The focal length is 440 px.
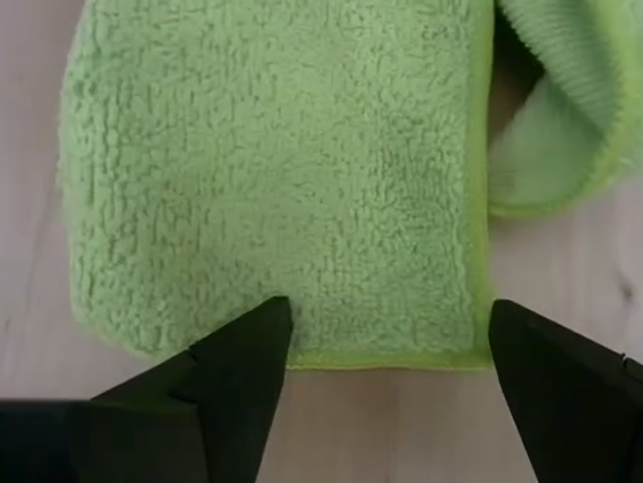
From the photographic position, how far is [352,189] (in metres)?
0.108

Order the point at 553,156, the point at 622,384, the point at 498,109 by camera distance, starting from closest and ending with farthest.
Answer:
the point at 622,384, the point at 553,156, the point at 498,109

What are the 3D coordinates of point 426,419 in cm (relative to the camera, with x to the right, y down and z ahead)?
(2.6, 4.5, 10.6)

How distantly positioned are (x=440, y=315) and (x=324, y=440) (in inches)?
1.64

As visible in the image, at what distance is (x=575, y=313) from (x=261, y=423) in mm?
88

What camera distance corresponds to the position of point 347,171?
0.356 ft

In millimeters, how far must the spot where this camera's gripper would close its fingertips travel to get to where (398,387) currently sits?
17

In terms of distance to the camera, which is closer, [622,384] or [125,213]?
[622,384]

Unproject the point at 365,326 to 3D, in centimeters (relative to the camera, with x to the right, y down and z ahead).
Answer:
(1.1, 2.1, 10.5)

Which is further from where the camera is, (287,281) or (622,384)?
(287,281)

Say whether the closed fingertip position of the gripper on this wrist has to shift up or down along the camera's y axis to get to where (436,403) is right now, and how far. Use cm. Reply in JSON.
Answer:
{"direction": "down", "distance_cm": 2.1}

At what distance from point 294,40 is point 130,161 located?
0.051 m

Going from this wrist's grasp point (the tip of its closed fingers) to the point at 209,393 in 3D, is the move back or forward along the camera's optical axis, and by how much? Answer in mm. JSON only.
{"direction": "back", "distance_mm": 45}

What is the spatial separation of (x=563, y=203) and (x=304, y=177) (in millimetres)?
61

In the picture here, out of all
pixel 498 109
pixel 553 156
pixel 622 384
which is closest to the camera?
pixel 622 384

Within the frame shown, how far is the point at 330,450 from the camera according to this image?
0.105 m

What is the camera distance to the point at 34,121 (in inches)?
4.91

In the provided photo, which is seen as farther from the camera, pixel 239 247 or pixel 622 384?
pixel 239 247

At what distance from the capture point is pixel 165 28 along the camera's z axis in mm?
110

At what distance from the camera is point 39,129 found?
124 millimetres

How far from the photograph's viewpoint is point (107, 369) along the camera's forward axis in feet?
0.359

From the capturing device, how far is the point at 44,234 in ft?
0.385

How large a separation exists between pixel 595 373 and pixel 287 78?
0.093 metres

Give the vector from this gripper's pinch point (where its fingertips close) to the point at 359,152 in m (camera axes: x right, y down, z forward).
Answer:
(-0.008, -0.042, 0.000)

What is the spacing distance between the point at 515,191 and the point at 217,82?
78 millimetres

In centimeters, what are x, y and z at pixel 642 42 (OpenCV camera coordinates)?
(6.8, -4.2, 8.7)

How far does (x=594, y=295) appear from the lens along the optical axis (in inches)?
4.45
